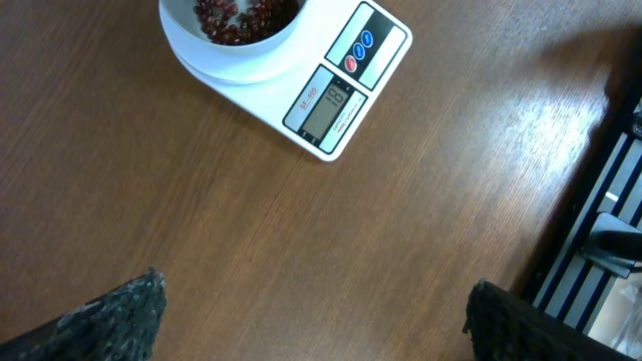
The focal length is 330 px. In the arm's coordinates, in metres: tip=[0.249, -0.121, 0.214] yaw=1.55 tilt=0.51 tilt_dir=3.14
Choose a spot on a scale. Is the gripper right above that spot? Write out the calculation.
Scale: pixel (306, 84)
Spot straight below the gripper: (322, 228)
Gap right in the picture: about -0.016 m
Gap up in the picture: about 0.135 m
Picture right, in the arm's axes = (cos(yaw), sin(yaw)) = (cos(1.55), sin(1.55)) = (0.021, 1.000)
Picture up, in the arm's axes = (-sin(yaw), cos(yaw)) = (-1.000, 0.021)
Move = gap right * picture right + gap up * picture up = -0.016 * (0.021, 1.000) + 0.135 * (-1.000, 0.021) = (-0.135, -0.013) m
Target = tip + move = (0.249, -0.121) + (-0.135, -0.013) = (0.114, -0.134) m
Length of the move = sqrt((-0.135)^2 + (-0.013)^2) = 0.136 m
Lined up (within 0.02 m)? 0.136 >= 0.02, so no
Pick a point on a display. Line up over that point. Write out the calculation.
Display: pixel (335, 95)
Spot straight below the gripper: (322, 228)
Gap right in the picture: about 0.011 m
Gap up in the picture: about 0.126 m
Picture right, in the arm's axes = (cos(yaw), sin(yaw)) = (cos(1.55), sin(1.55)) = (0.021, 1.000)
Picture up, in the arm's axes = (-sin(yaw), cos(yaw)) = (-1.000, 0.021)
Move = gap right * picture right + gap up * picture up = 0.011 * (0.021, 1.000) + 0.126 * (-1.000, 0.021) = (-0.126, 0.014) m
Target = tip + move = (0.249, -0.121) + (-0.126, 0.014) = (0.123, -0.107) m
Length of the move = sqrt((-0.126)^2 + 0.014^2) = 0.127 m
Lined up before moving (within 0.02 m)? 0.127 >= 0.02, so no
